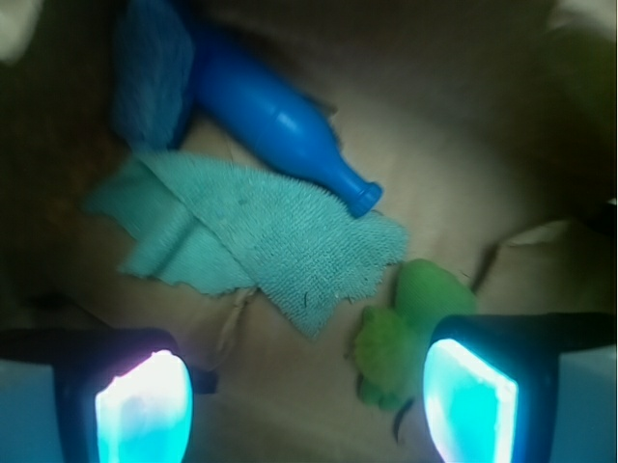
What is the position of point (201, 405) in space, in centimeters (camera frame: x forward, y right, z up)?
(15.7, -4.7, -8.6)

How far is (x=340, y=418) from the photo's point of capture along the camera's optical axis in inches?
6.30

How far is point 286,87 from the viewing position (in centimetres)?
14.5

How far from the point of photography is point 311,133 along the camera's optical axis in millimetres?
142

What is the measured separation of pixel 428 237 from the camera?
160mm

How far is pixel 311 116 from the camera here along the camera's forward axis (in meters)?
0.143

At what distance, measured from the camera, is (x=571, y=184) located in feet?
0.512

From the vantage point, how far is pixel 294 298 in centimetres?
15.1

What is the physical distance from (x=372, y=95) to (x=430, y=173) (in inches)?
1.99

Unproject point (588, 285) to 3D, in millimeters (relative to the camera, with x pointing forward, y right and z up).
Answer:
(148, 150, -25)

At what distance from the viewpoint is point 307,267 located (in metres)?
0.151

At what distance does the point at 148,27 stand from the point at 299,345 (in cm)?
16.4

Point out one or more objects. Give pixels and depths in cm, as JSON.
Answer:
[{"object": "green animal", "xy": [405, 333], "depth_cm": 13.7}, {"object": "teal rag", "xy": [262, 232], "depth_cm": 15.1}, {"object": "blue bottle", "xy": [271, 116], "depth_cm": 14.1}, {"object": "blue cloth", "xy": [150, 68], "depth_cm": 13.7}]

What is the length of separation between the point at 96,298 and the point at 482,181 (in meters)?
0.207

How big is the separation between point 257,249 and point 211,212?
2.8 centimetres
